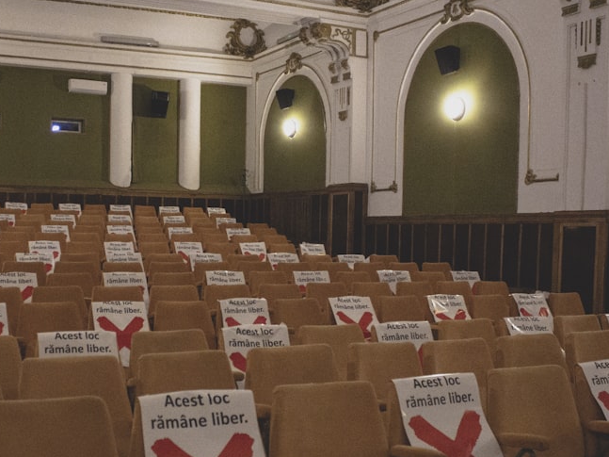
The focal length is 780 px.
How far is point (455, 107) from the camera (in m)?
9.54
